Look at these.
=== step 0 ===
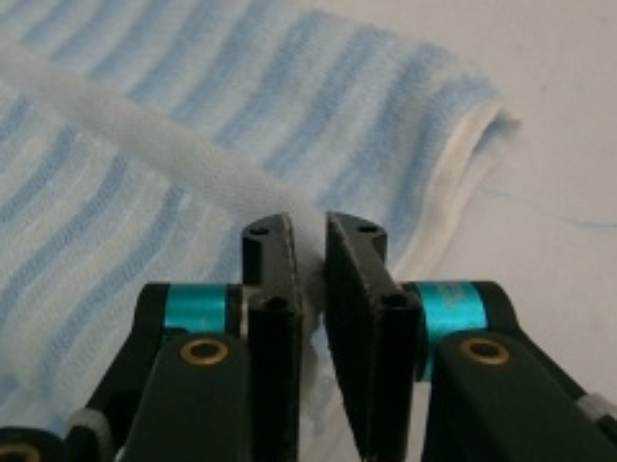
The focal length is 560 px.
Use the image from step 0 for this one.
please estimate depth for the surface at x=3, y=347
12.1 cm
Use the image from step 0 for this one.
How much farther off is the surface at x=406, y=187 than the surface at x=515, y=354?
7.7 cm
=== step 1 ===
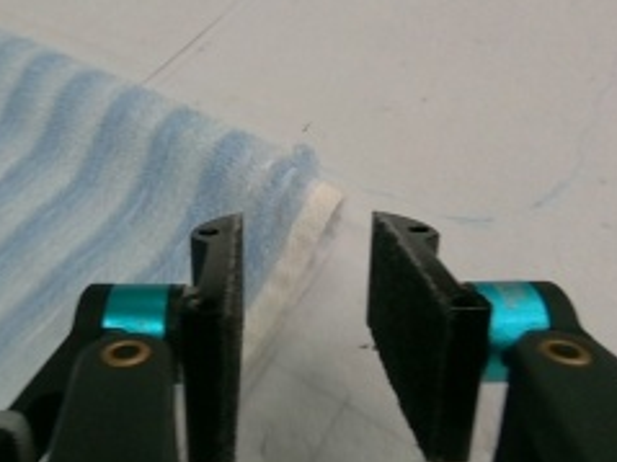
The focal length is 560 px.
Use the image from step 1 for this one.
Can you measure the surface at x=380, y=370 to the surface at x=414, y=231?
4.7 cm
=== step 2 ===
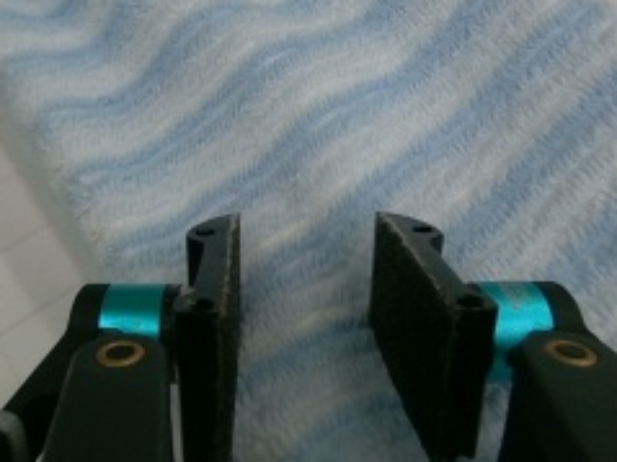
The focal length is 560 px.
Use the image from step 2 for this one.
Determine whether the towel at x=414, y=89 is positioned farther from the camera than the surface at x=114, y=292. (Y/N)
Y
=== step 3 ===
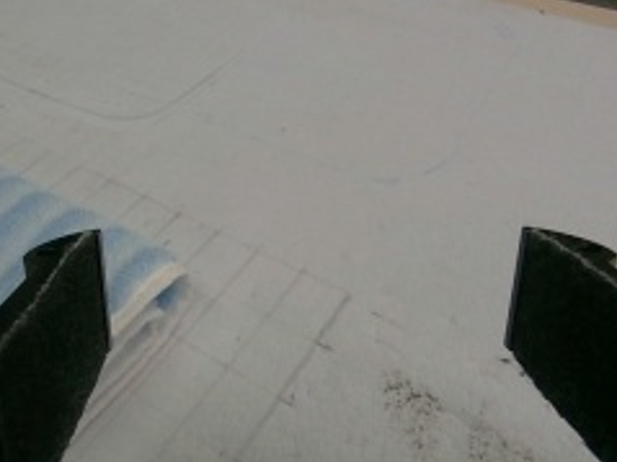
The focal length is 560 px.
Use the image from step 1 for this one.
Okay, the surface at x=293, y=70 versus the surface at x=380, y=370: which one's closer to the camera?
the surface at x=380, y=370
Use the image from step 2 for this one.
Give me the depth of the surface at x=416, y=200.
13.6 cm
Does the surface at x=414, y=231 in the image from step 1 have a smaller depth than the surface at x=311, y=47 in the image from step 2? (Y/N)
Y
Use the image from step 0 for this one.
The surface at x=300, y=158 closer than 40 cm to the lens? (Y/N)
Y
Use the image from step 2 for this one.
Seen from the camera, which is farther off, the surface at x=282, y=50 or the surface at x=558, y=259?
the surface at x=282, y=50
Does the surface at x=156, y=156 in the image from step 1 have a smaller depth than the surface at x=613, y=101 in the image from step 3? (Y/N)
Y
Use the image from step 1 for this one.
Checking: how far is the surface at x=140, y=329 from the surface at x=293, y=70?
14.1 cm
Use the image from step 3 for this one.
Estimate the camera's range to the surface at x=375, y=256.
21.7 cm
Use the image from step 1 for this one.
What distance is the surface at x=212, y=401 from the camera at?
7.2 cm
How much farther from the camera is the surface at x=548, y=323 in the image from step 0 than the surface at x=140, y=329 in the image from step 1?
6.7 cm
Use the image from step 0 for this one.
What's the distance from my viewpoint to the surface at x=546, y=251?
15.3 cm
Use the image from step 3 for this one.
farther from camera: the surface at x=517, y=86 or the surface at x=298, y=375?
the surface at x=517, y=86
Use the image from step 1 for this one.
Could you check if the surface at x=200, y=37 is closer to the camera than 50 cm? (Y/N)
Y
